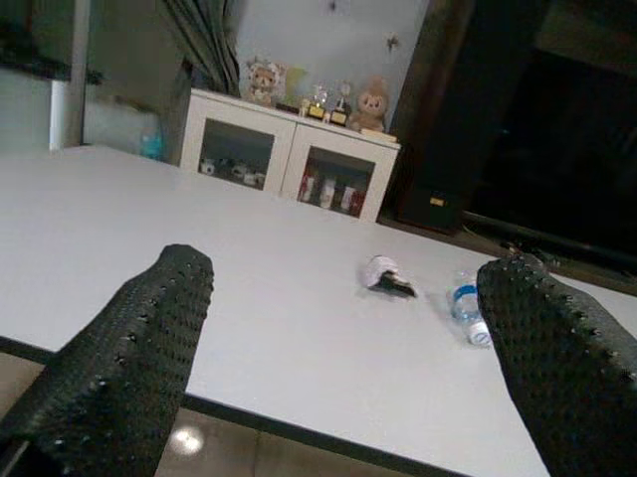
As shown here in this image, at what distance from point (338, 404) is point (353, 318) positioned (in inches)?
5.85

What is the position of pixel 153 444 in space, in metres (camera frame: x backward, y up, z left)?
(-0.069, -0.037, 0.029)

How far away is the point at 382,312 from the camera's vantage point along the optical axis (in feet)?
1.666

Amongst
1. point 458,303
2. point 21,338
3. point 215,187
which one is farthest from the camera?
point 215,187

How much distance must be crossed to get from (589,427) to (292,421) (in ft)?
0.891

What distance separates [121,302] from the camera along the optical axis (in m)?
0.071

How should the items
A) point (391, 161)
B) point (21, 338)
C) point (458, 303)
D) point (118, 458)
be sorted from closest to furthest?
point (118, 458) → point (21, 338) → point (458, 303) → point (391, 161)

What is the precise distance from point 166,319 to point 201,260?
0.075 ft

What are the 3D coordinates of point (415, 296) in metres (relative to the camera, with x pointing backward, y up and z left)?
(-0.578, -0.092, -0.138)

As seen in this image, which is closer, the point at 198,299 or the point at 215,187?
the point at 198,299

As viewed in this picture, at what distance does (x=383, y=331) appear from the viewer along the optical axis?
0.467 metres

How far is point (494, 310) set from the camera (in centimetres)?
9.5

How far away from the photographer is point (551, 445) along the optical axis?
0.241 ft

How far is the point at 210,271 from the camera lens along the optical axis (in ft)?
0.323

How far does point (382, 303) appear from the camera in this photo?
1.741ft

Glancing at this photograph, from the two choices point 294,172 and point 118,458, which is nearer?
point 118,458

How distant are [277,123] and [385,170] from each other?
400mm

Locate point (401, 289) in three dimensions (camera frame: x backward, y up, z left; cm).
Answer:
(-57.6, -8.1, -11.7)

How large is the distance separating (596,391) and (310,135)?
4.365 ft

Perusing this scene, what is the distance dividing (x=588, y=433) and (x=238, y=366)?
12.39 inches

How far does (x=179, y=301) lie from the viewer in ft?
0.260

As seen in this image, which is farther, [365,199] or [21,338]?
[365,199]

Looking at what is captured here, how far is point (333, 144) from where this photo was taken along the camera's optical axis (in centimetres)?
135.3
